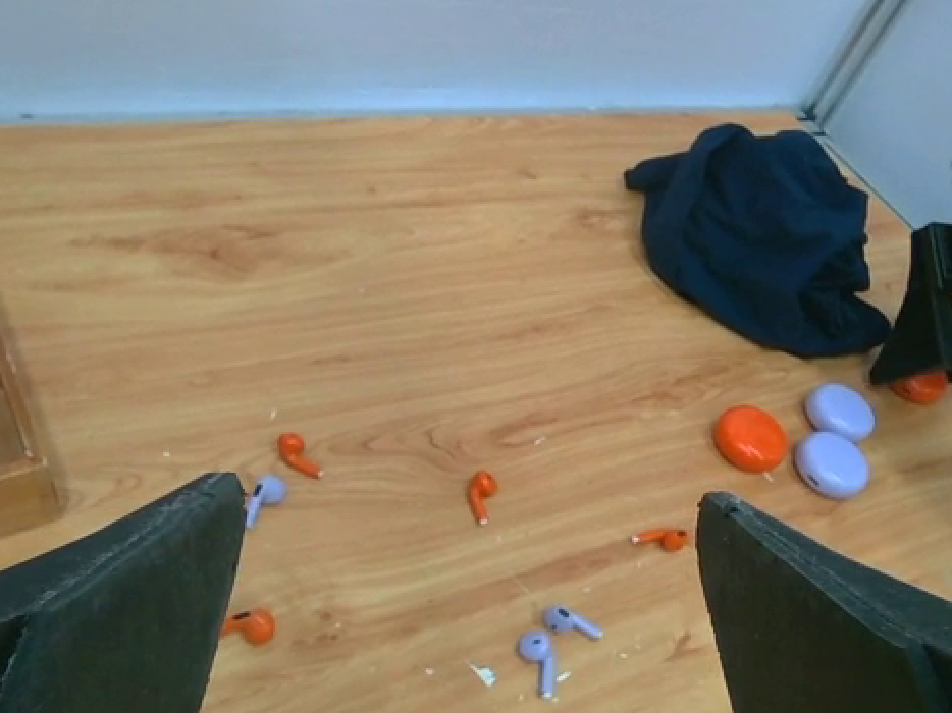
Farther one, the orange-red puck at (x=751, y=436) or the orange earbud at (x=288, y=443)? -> orange-red puck
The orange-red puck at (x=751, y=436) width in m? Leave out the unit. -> 0.050
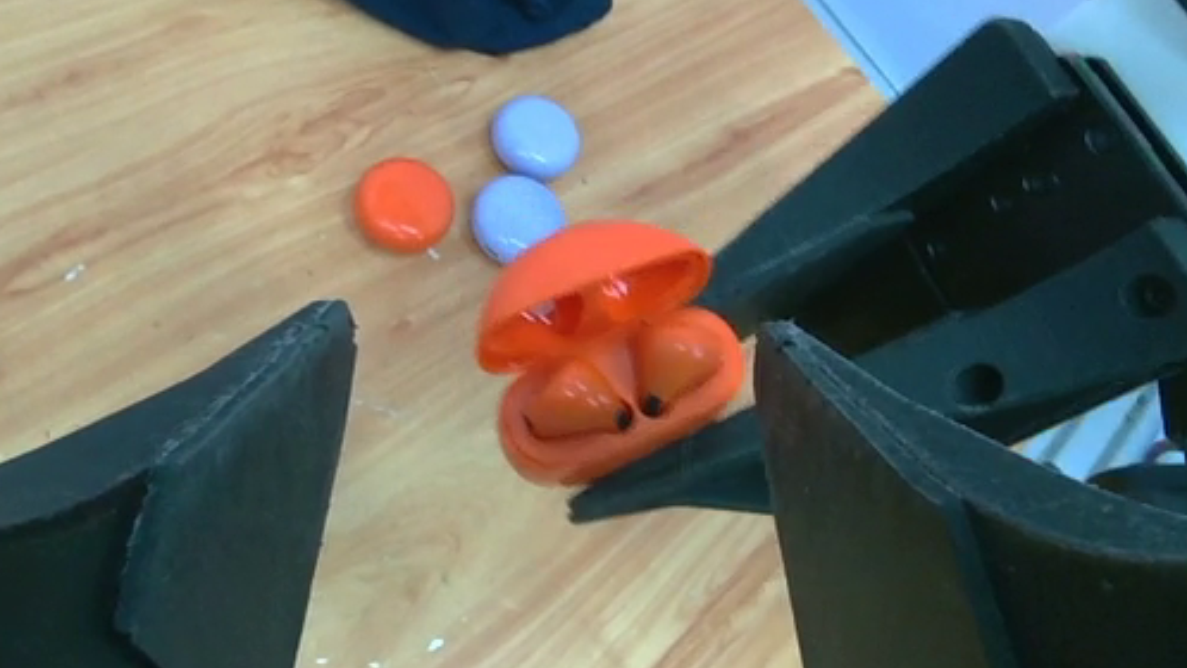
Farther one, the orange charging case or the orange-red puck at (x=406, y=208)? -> orange-red puck
